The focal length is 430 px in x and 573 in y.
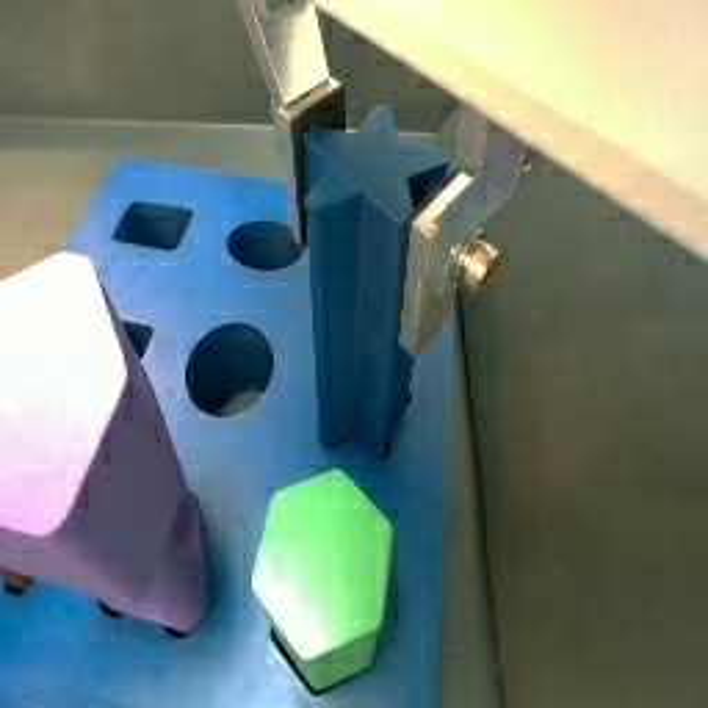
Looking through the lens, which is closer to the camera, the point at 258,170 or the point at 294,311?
the point at 294,311

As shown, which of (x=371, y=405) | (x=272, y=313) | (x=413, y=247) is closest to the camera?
(x=413, y=247)

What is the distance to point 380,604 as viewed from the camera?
4.47 inches

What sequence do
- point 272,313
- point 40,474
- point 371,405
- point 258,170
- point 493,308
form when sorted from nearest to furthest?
point 40,474, point 371,405, point 272,313, point 493,308, point 258,170

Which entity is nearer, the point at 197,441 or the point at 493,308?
the point at 197,441

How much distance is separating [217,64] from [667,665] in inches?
16.03

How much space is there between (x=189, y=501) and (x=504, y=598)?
0.144 m

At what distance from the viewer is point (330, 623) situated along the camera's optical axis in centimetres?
11.2

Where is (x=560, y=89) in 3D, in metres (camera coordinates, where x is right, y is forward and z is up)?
(0.034, 0.068, 0.031)

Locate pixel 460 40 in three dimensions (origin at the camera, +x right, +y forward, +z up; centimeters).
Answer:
(2.0, 7.6, 4.2)

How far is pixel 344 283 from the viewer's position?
13.2cm

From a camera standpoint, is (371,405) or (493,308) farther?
(493,308)

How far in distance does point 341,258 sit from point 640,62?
78mm

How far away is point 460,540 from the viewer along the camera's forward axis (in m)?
0.221

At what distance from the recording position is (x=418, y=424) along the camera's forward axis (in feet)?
0.651

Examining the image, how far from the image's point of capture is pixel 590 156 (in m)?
0.067

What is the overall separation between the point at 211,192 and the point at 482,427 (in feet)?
0.645

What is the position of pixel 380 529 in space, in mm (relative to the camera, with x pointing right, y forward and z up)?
(10, 123, -37)

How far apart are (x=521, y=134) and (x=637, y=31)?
0.018 m

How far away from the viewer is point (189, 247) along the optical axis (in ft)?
0.821

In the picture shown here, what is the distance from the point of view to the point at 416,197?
0.123 m

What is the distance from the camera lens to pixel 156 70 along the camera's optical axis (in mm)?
369

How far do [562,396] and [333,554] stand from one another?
0.464 feet
